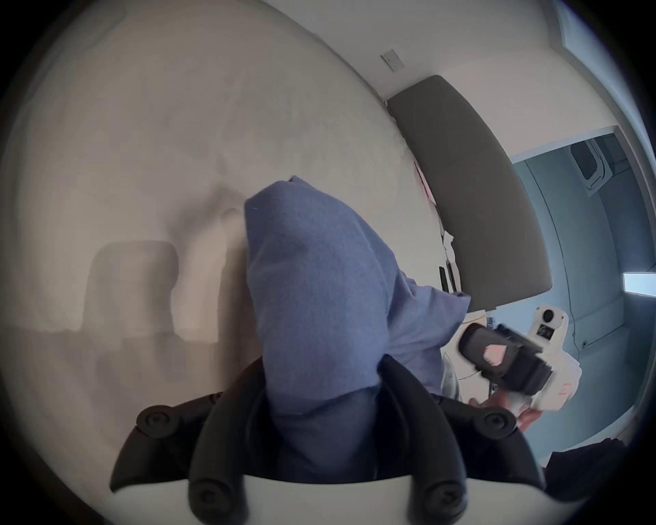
Prompt: Hey, which is nearer the camera, the spot at [350, 198] or the spot at [497, 294]?
1: the spot at [497, 294] 2: the spot at [350, 198]
Response: 2: the spot at [350, 198]

Prompt: Find the distance between the spot at [253, 119] and the camera.
1: 8 cm 2: 13 cm 3: 5 cm 4: 20 cm
Response: 2: 13 cm

Prompt: Could you tell me how far apart the spot at [197, 162] and the spot at [215, 112] really are?
1: 4 cm 2: 5 cm 3: 3 cm
Response: 2: 5 cm

Prompt: Under 5 cm from the camera, the spot at [197, 162]?
1: No 2: Yes
Response: 1: No

Prompt: Roughly how far is the spot at [497, 294] from the spot at [237, 140] in the actual scene?
1: 53 cm 2: 104 cm
Response: 2: 104 cm

Prompt: How far away does the spot at [215, 112] sit from the point where this was shot?
1: 7 cm 2: 10 cm
Response: 2: 10 cm

